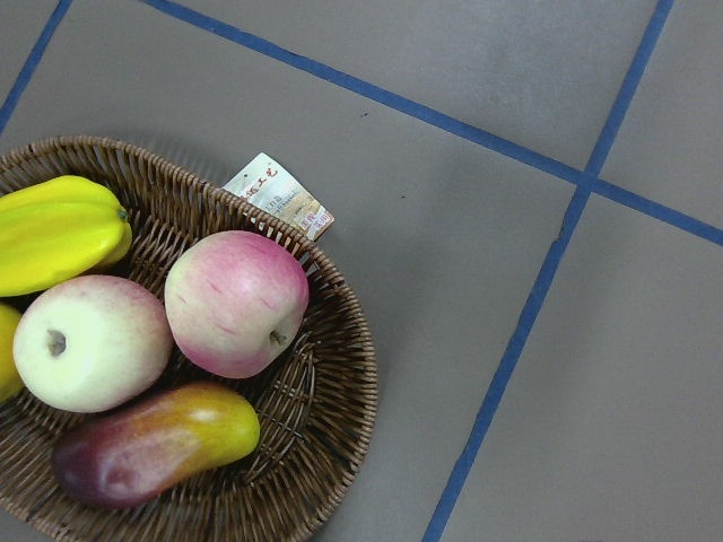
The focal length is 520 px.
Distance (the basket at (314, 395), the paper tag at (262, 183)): 0.147m
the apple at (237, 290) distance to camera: 0.273m
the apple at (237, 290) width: 0.079m
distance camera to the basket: 0.343m
